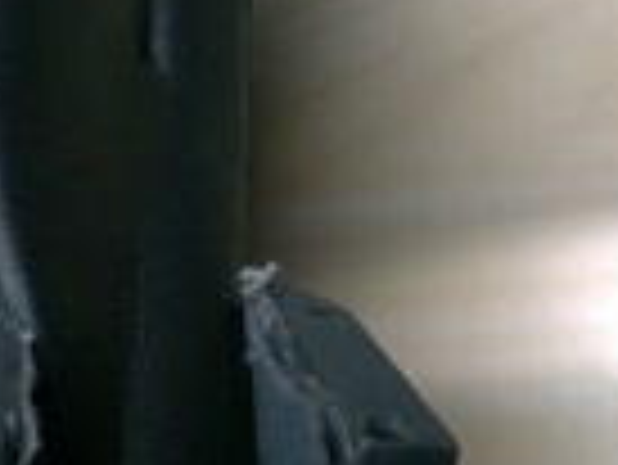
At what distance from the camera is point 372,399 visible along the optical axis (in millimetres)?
81

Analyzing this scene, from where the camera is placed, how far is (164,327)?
0.313 ft

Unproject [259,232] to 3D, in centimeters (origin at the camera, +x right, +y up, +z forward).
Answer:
(-1.1, 0.0, 20.4)

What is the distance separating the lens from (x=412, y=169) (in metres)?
0.193

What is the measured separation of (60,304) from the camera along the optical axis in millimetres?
91

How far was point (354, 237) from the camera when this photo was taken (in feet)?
0.629

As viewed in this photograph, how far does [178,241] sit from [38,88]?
22mm

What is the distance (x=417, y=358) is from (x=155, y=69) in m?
0.076

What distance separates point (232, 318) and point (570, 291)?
0.260ft

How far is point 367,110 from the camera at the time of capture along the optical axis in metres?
0.206

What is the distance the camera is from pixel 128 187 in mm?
103

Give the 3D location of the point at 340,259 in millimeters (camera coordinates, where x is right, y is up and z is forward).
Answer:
(5, -5, 190)

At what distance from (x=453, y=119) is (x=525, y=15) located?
0.92 inches

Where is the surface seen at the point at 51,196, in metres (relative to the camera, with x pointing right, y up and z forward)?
(-0.025, 0.004, 0.093)

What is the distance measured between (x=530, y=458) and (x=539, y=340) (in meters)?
0.019

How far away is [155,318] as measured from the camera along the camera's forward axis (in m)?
0.096

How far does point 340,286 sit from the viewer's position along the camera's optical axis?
0.615 ft
